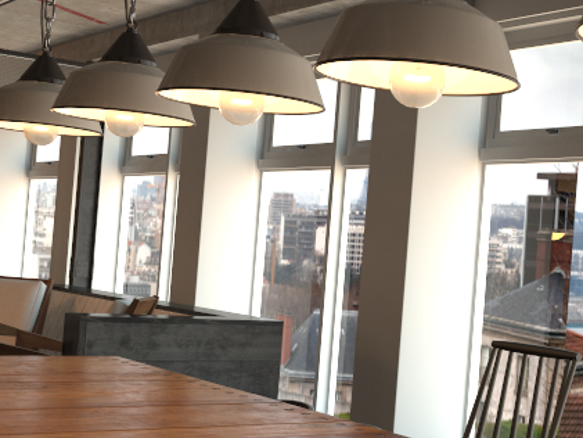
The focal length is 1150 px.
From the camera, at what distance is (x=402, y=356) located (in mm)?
6497

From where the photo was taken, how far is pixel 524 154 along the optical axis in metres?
6.44

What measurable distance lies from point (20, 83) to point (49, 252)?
9.93m

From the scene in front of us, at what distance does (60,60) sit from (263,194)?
8.04ft

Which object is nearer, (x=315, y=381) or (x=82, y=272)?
(x=315, y=381)

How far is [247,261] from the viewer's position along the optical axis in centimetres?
920

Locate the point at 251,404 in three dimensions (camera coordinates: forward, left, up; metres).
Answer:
(3.42, 0.10, -0.54)

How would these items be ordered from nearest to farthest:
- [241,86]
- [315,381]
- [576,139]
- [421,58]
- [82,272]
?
[421,58]
[241,86]
[576,139]
[315,381]
[82,272]

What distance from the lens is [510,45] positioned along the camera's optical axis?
670 cm

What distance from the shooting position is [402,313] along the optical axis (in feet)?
21.3

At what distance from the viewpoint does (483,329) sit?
264 inches

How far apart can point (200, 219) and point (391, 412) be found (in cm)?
297

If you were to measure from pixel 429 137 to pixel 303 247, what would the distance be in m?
2.25

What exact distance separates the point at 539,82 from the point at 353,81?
4.52 meters

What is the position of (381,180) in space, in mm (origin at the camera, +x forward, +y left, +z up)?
(6784, -533, 223)

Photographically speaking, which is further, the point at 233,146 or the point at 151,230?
the point at 151,230

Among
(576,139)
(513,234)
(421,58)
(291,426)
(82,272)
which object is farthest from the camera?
(82,272)

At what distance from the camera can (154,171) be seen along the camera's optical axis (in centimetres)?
1099

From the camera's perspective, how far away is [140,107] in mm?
3027

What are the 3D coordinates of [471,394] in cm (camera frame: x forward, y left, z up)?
(675, -107, -104)

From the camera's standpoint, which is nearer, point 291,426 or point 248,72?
point 248,72

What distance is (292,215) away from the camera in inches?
346

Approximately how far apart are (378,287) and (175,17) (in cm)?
398
